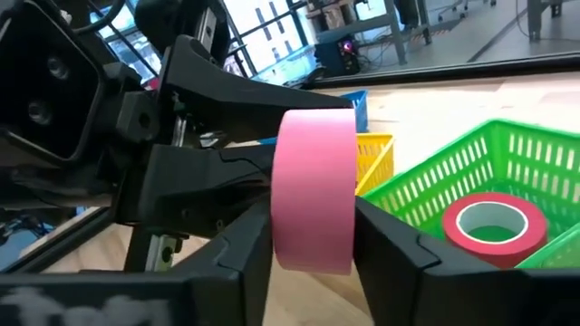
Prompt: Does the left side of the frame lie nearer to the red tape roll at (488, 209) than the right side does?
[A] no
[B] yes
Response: A

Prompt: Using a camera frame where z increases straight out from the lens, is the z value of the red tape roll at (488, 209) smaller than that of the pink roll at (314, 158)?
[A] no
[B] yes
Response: A

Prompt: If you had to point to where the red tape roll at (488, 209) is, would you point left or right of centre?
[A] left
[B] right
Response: B

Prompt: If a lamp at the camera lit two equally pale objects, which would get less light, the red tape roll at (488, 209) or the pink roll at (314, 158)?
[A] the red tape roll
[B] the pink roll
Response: A

